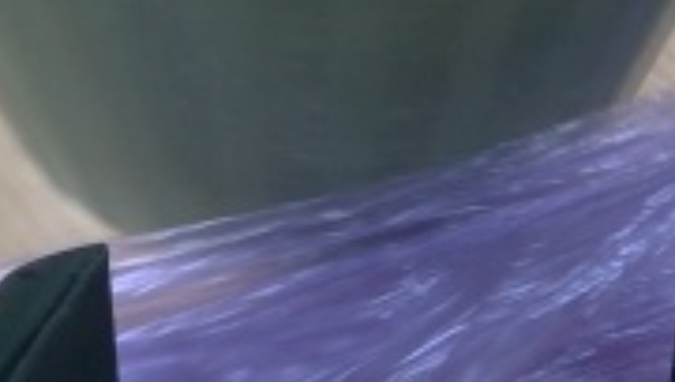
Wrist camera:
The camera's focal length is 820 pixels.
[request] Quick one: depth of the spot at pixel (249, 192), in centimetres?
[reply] Its depth is about 14.3 centimetres.
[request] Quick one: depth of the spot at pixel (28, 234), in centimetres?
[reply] Its depth is about 17.0 centimetres.
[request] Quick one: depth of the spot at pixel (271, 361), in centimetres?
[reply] Its depth is about 14.9 centimetres.
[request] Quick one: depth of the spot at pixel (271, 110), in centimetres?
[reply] Its depth is about 12.4 centimetres.
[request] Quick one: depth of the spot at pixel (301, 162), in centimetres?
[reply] Its depth is about 13.6 centimetres.
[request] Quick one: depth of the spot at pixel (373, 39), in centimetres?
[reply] Its depth is about 11.3 centimetres.
